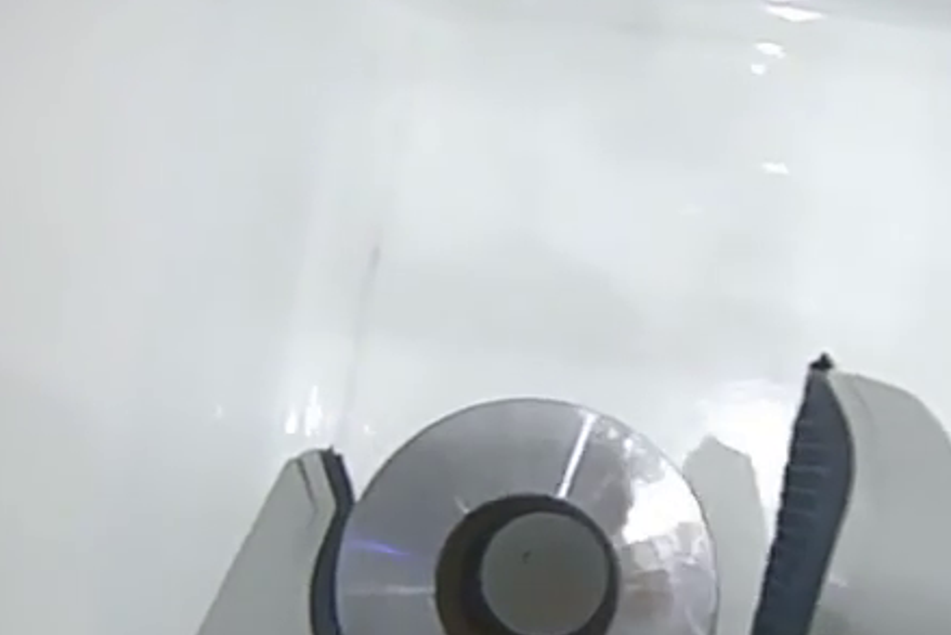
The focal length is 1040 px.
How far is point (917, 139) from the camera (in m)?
0.157
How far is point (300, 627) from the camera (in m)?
0.100
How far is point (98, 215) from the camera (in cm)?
15.3
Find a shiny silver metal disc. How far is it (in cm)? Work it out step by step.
Pixel: (527, 560)
Edge pixels: (336, 589), (715, 589)
Apparent size = 715 − 336 = 379 px
Actual size ≈ 3.7 cm
Distance = focal length × actual size ÷ apparent size = 1040 × 3.7 ÷ 379 = 10.2 cm
